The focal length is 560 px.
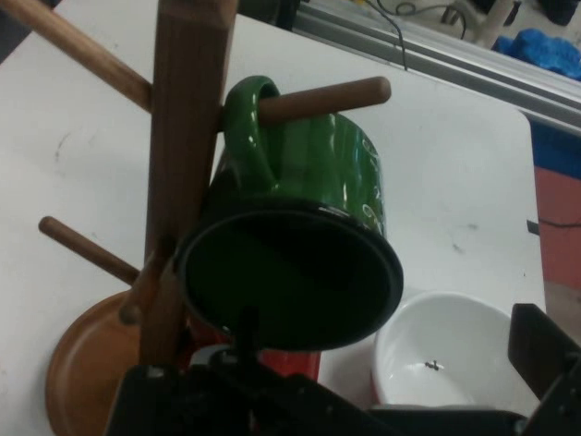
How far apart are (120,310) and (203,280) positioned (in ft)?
0.17

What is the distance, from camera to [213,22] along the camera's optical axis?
16.8 centimetres

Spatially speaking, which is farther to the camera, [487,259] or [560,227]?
[560,227]

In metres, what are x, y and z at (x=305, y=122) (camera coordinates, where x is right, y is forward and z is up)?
(0.006, 0.231, 0.040)

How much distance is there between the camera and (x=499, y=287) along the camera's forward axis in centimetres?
55.4

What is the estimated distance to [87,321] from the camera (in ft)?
1.37

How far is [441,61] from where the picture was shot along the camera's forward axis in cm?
89.0

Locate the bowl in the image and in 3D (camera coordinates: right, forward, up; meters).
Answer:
(447, 359), at (0.133, 0.479, -0.121)

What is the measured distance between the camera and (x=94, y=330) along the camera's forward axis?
16.46 inches

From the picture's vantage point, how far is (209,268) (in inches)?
9.78

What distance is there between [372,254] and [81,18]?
58.4cm

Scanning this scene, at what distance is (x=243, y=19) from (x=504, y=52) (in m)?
0.56

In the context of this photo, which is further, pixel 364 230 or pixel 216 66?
pixel 364 230

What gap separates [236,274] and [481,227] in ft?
1.35

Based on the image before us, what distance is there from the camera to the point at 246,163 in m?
0.20

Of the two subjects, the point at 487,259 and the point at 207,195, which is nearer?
the point at 207,195

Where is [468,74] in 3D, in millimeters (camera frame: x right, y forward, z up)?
(281, 888, 227)

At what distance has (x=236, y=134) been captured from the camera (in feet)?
0.64
